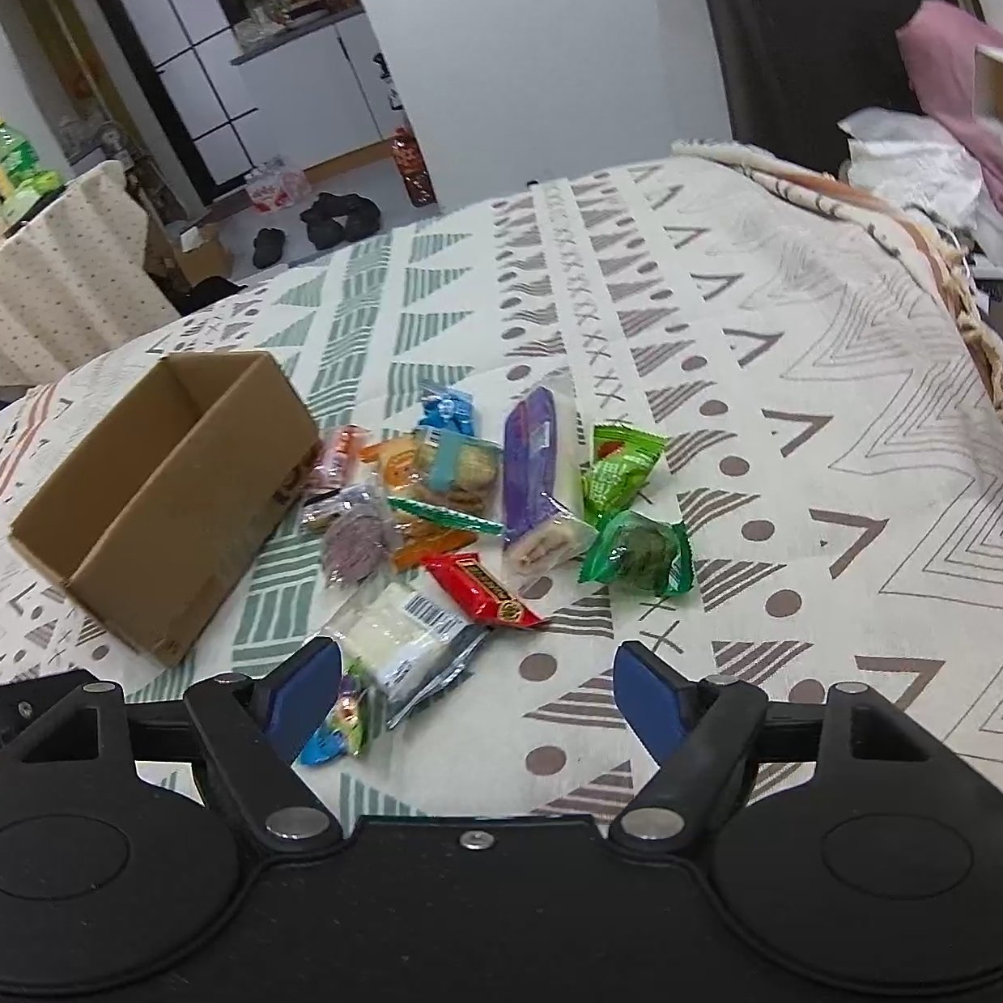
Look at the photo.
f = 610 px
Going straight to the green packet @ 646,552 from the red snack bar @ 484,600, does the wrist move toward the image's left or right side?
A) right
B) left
A) right
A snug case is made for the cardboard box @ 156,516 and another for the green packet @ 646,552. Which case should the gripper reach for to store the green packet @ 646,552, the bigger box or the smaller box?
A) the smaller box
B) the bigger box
A) the smaller box
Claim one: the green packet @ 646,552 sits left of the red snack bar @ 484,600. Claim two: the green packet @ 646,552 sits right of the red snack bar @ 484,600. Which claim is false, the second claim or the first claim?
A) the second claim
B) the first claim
B) the first claim
